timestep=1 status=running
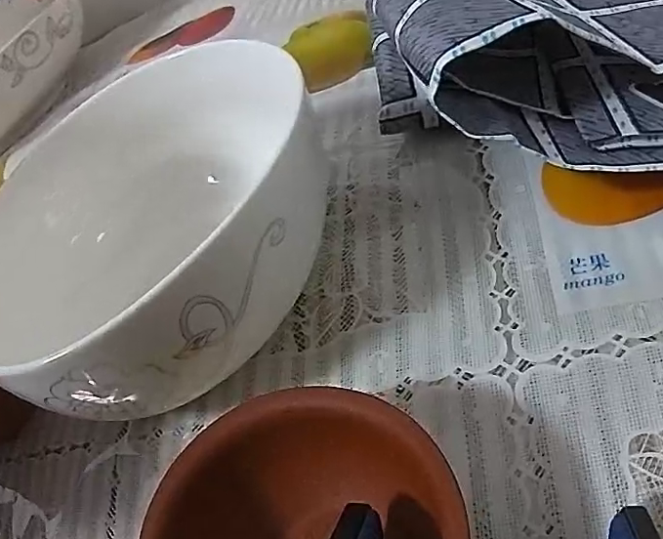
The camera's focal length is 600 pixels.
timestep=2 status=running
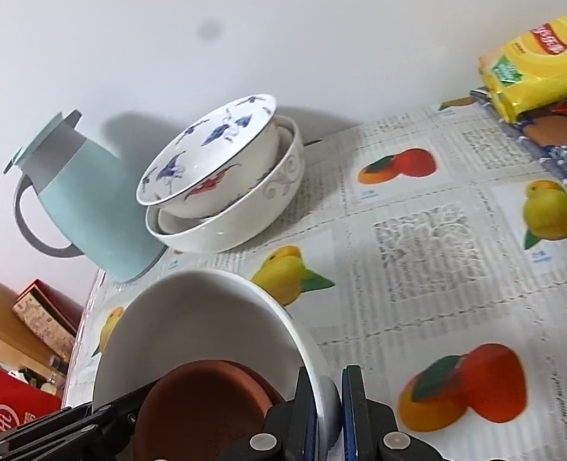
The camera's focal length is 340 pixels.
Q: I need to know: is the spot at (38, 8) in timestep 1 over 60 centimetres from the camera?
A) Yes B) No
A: B) No
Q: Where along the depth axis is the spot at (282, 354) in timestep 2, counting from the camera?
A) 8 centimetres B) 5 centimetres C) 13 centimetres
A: C) 13 centimetres
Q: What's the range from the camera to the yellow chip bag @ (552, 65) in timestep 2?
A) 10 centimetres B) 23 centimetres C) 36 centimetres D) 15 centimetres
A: B) 23 centimetres
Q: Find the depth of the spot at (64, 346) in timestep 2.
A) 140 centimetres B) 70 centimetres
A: B) 70 centimetres
